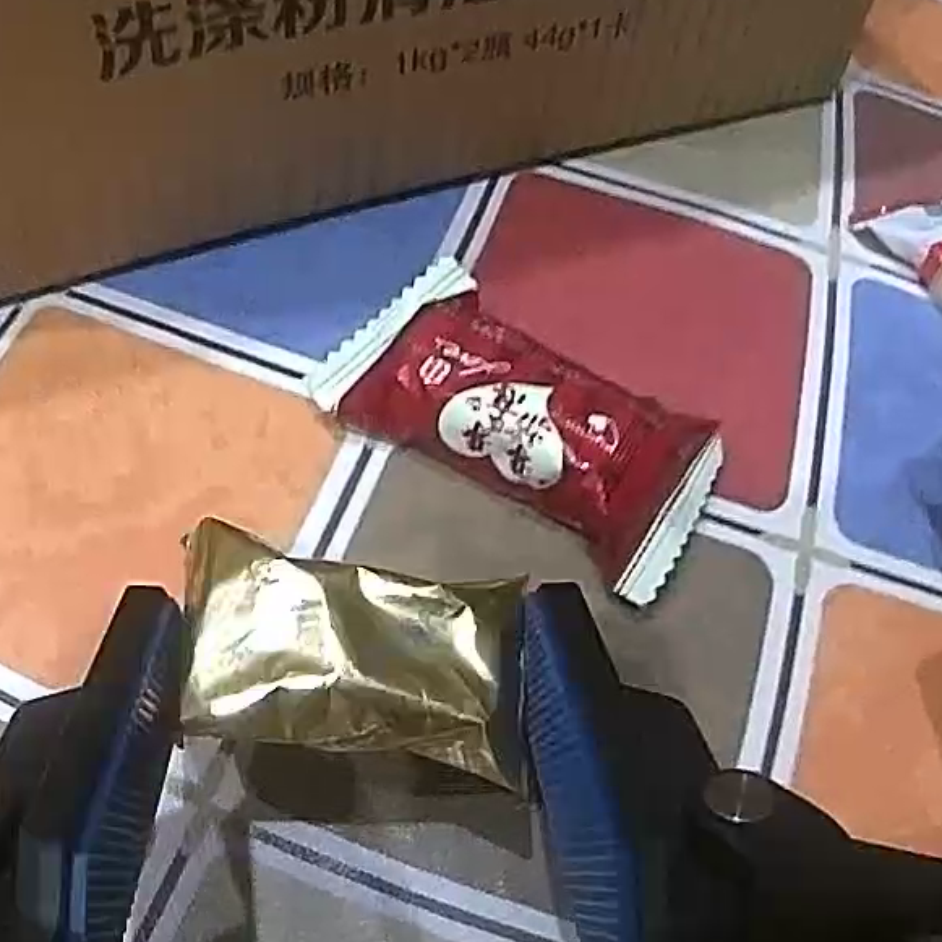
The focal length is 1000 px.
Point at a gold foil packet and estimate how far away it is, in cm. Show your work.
Position in the image: (346, 657)
Opposite edges: (338, 750), (369, 568)
Apparent size = sqrt((369 - 338)**2 + (750 - 568)**2) = 185 px
Real size ~ 2.2 cm
Distance from the camera = focal length * real size / apparent size = 1000 * 2.2 / 185 = 11.9 cm
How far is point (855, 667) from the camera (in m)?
0.139
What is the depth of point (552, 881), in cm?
12.2
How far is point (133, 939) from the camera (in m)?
0.117
